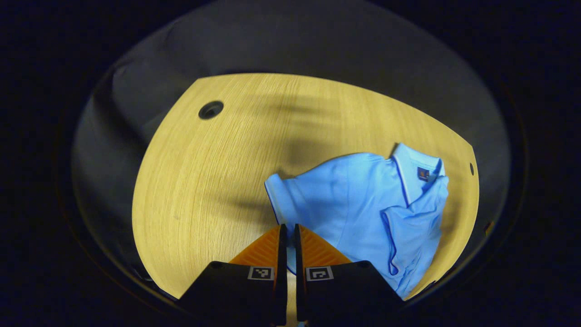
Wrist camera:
- How far is the spot at pixel x=397, y=133 from me, looking through this camera?
- 23.0 cm from the camera.
- In this picture, how far from the camera is the spot at pixel x=219, y=73?
- Roughly 28.3 cm.
- So is the spot at pixel x=291, y=99 further from the camera than 10 cm, would you say?
- yes
- What is the depth value of the spot at pixel x=279, y=111?
- 24.4 cm or so.
- What depth does the camera see the spot at pixel x=337, y=169 at?
- It's about 18.8 cm away.
- How far apart are the spot at pixel x=279, y=111 and the spot at pixel x=397, y=133 in real space, point to point?
- Around 24.0 cm, point to point.
- Please report the distance between the lens and the spot at pixel x=299, y=139.
- Its depth is about 22.3 cm.
